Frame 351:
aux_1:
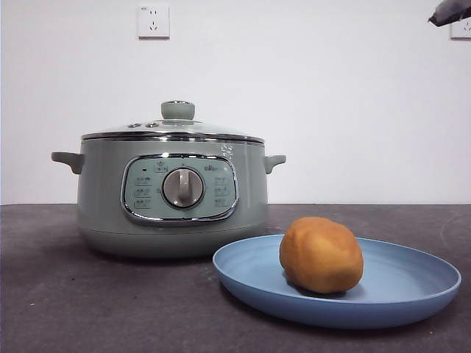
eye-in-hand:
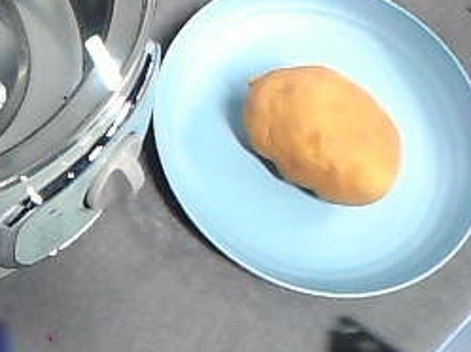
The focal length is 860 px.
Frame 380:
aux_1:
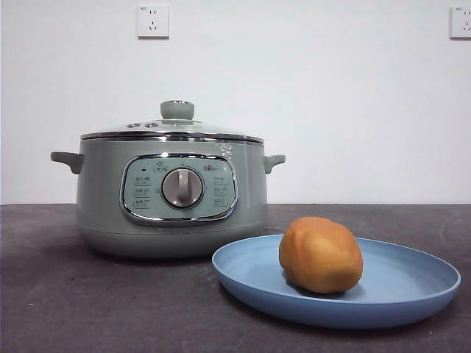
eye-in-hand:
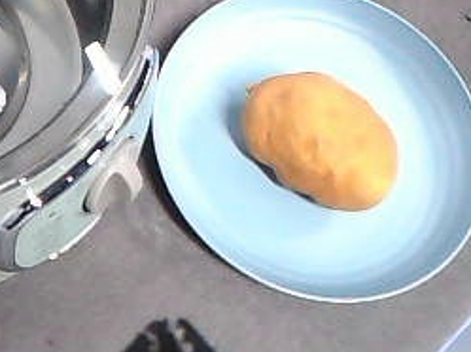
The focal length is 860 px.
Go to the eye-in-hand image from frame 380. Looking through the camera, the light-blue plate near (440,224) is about 0.49 m away.
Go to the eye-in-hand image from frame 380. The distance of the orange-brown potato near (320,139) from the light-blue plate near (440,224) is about 0.09 m.
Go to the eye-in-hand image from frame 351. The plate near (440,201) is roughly 0.20 m across.
